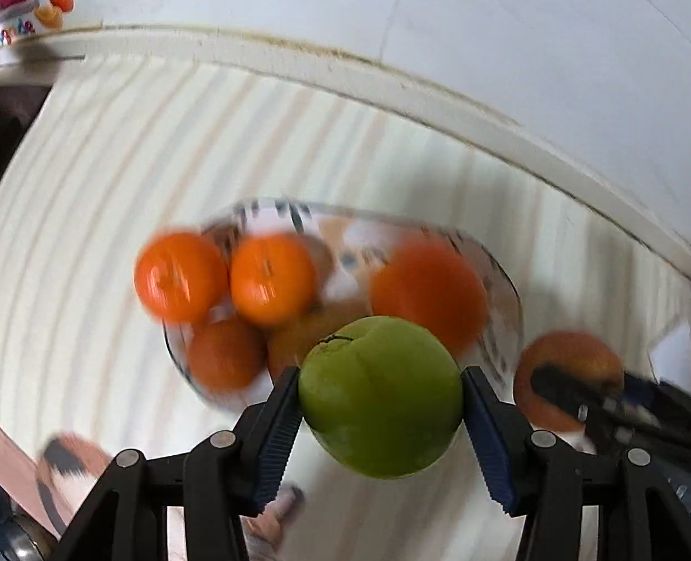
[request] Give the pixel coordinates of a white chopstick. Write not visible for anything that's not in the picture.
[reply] not visible
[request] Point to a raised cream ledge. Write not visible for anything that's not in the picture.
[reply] x=323, y=67
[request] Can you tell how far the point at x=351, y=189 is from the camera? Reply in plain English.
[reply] Somewhere near 29.2 centimeters.
